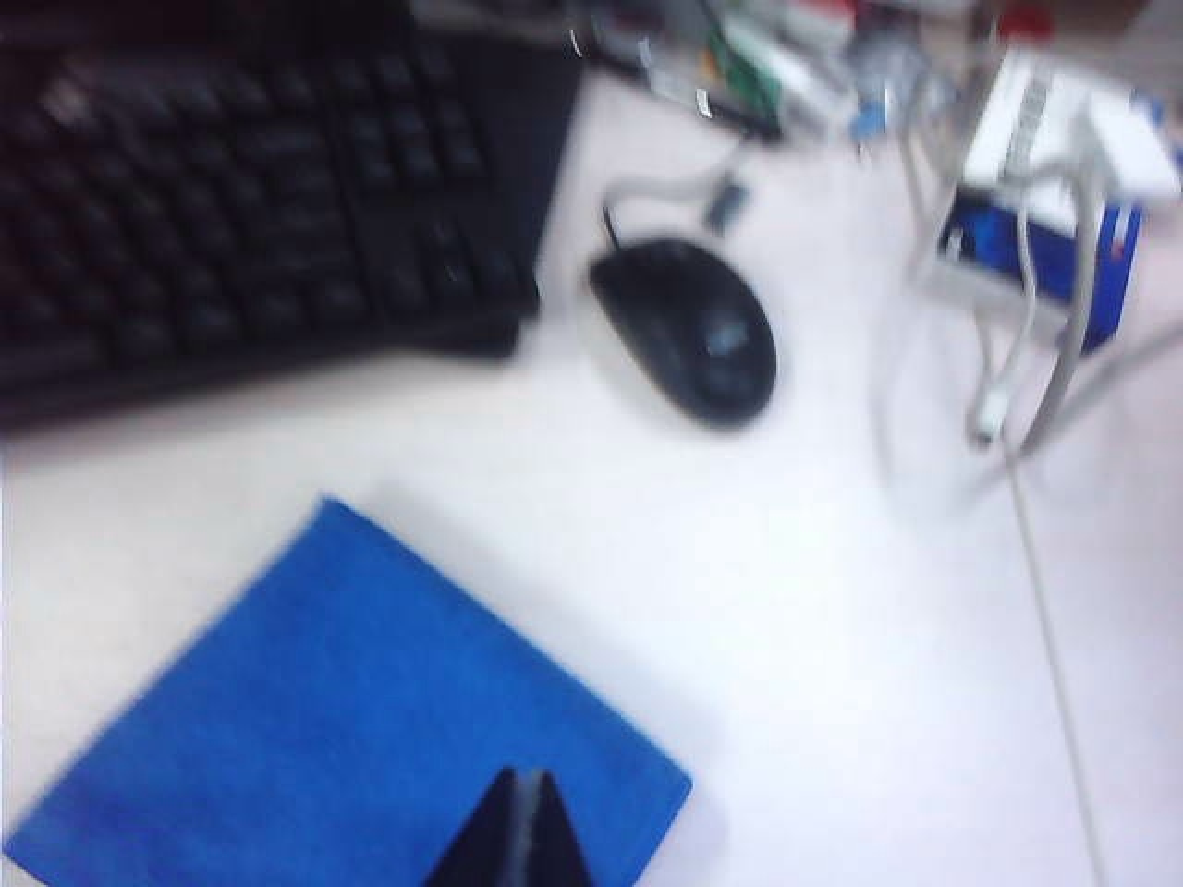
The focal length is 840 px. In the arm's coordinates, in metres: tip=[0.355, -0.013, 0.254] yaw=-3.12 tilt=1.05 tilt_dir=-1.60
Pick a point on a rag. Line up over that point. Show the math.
Rag: at (353, 723)
Where the gripper would land: below the image
Offset right in the image ~ -0.059 m
Offset up in the image ~ 0.049 m
Image right, in the arm's axes = (cos(yaw), sin(yaw)) = (cos(-3.12), sin(-3.12)) = (-1.000, -0.022)
Image up, in the arm's axes = (-sin(yaw), cos(yaw)) = (0.022, -1.000)
Move = offset right * image right + offset up * image up = -0.059 * (-1.000, -0.022) + 0.049 * (0.022, -1.000) = (0.060, -0.048) m
Target = tip + move = (0.355, -0.013) + (0.060, -0.048) = (0.415, -0.061) m
Distance to move = sqrt(0.060**2 + (-0.048)**2) = 0.077 m
Lined up before the move (within 0.02 m)? 0.077 >= 0.02, so no
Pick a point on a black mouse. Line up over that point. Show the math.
Black mouse: at (688, 331)
Where the gripper would land: below the image
Offset right in the image ~ 0.058 m
Offset up in the image ~ 0.212 m
Image right, in the arm's axes = (cos(yaw), sin(yaw)) = (cos(-3.12), sin(-3.12)) = (-1.000, -0.022)
Image up, in the arm's axes = (-sin(yaw), cos(yaw)) = (0.022, -1.000)
Move = offset right * image right + offset up * image up = 0.058 * (-1.000, -0.022) + 0.212 * (0.022, -1.000) = (-0.053, -0.213) m
Target = tip + move = (0.355, -0.013) + (-0.053, -0.213) = (0.302, -0.226) m
Distance to move = sqrt((-0.053)**2 + (-0.213)**2) = 0.219 m
Lined up before the move (within 0.02 m)? 0.219 >= 0.02, so no
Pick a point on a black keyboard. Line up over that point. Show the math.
Black keyboard: at (243, 185)
Where the gripper would land: below the image
Offset right in the image ~ -0.132 m
Offset up in the image ~ 0.252 m
Image right, in the arm's axes = (cos(yaw), sin(yaw)) = (cos(-3.12), sin(-3.12)) = (-1.000, -0.022)
Image up, in the arm's axes = (-sin(yaw), cos(yaw)) = (0.022, -1.000)
Move = offset right * image right + offset up * image up = -0.132 * (-1.000, -0.022) + 0.252 * (0.022, -1.000) = (0.138, -0.249) m
Target = tip + move = (0.355, -0.013) + (0.138, -0.249) = (0.493, -0.262) m
Distance to move = sqrt(0.138**2 + (-0.249)**2) = 0.285 m
Lined up before the move (within 0.02 m)? 0.285 >= 0.02, so no
